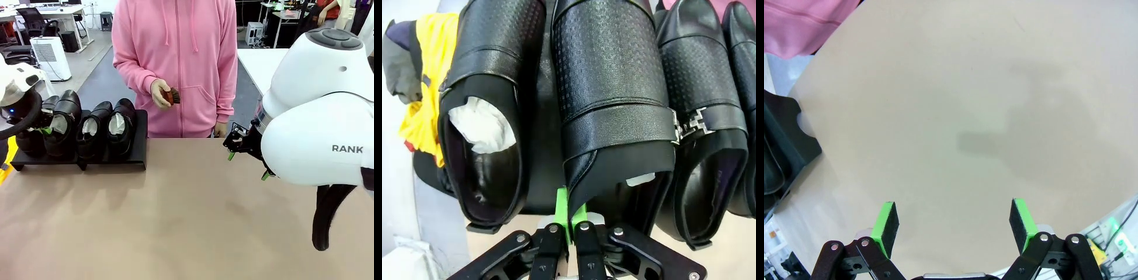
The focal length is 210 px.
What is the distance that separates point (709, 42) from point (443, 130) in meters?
0.26

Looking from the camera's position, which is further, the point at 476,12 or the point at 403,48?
the point at 403,48

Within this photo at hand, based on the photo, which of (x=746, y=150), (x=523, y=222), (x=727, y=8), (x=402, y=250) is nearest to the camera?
(x=746, y=150)

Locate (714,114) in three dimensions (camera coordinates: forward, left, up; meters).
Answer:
(0.144, -0.118, 0.023)

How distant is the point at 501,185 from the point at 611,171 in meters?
0.13

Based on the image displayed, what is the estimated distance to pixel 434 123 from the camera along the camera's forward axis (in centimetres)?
60.9

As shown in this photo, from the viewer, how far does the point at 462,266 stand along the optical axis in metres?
1.21

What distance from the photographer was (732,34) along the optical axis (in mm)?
170

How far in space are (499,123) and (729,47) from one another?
0.26m

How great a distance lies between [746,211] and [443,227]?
1.58m

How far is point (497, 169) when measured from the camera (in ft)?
0.66

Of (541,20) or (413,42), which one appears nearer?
(541,20)

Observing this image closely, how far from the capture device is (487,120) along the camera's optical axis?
0.519 ft

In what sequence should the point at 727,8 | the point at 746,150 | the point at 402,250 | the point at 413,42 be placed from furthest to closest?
the point at 402,250, the point at 413,42, the point at 727,8, the point at 746,150

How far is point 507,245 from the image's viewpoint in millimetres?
91

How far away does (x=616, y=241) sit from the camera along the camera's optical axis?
91 millimetres

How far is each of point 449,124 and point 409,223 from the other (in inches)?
65.12

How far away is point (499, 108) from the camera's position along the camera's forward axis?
0.12 metres

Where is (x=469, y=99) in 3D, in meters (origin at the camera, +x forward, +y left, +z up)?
(0.137, 0.071, 0.031)

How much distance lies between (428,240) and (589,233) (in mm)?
1671

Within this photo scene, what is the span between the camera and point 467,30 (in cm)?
14.2

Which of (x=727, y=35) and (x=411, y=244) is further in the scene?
(x=411, y=244)

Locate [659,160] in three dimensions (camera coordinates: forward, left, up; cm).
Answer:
(10.7, -4.8, -0.9)
